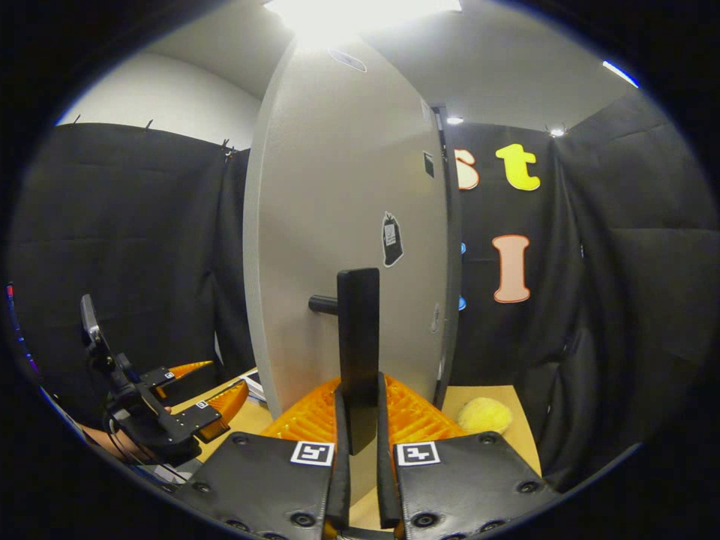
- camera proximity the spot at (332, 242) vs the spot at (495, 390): the spot at (332, 242)
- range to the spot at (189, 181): 101.2 centimeters
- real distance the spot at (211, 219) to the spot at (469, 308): 139.1 centimeters
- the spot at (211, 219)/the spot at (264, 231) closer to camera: the spot at (264, 231)
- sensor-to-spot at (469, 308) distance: 75.3 centimeters
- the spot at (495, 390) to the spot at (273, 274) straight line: 83.6 centimeters
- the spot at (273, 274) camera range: 10.5 centimeters
